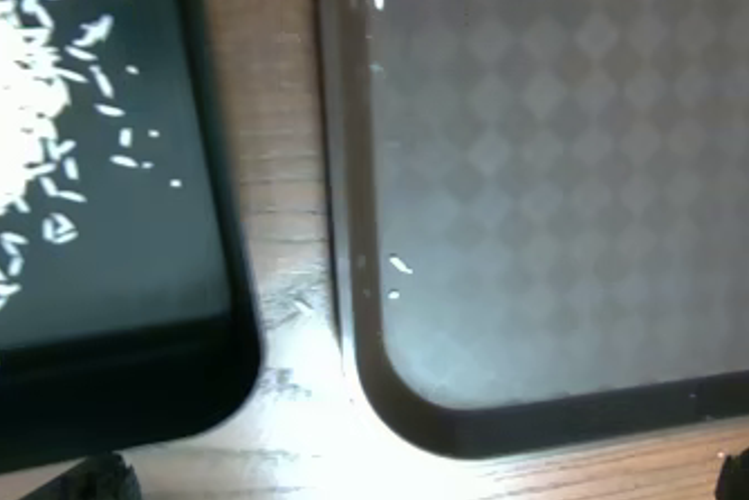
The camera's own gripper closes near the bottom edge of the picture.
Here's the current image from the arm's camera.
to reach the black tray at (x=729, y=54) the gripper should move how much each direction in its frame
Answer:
It's 10.4 cm to the right, 1.8 cm up and 17.6 cm forward.
